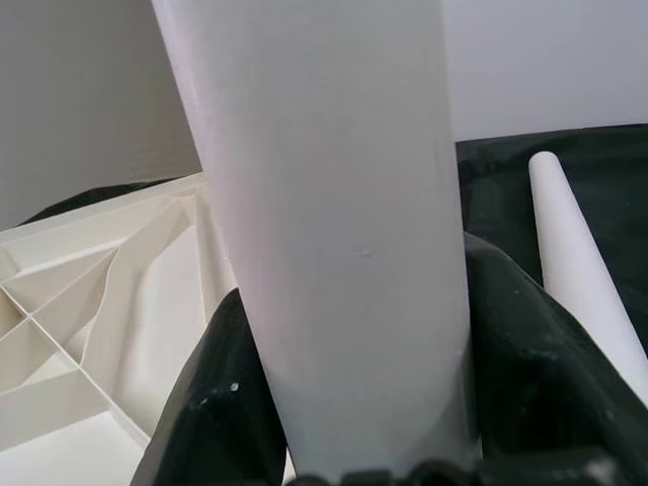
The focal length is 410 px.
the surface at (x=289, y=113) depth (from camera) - 5.4 cm.
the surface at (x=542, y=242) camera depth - 32.8 cm.
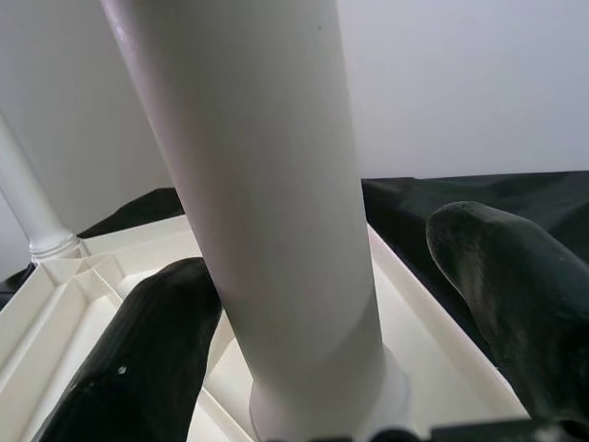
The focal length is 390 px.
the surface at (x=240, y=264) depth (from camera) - 7.4 cm.
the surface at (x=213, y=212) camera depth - 7.1 cm.
